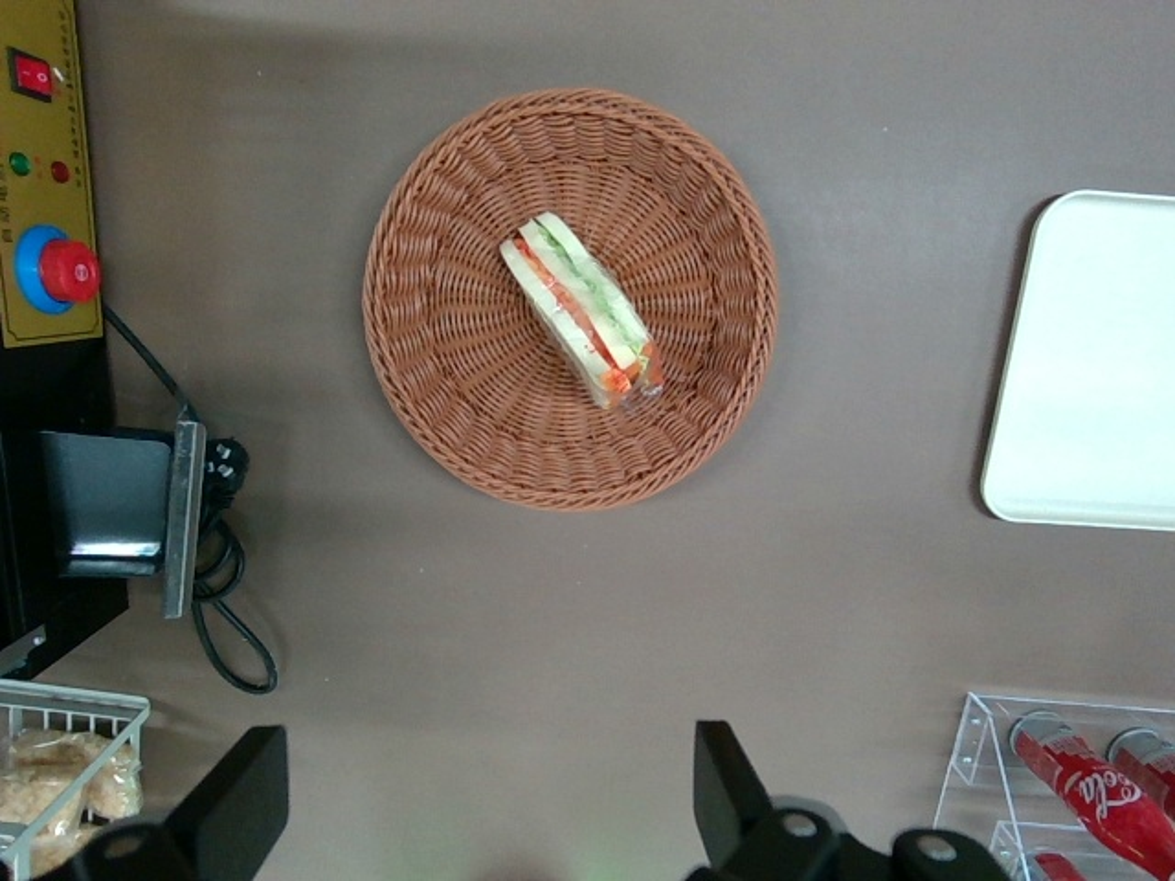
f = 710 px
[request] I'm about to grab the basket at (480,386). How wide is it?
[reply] 29.0cm
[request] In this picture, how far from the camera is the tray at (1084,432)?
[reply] 58.8cm
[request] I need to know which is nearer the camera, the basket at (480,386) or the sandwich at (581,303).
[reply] The sandwich
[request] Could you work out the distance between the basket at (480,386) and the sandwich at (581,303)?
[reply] 13.2cm
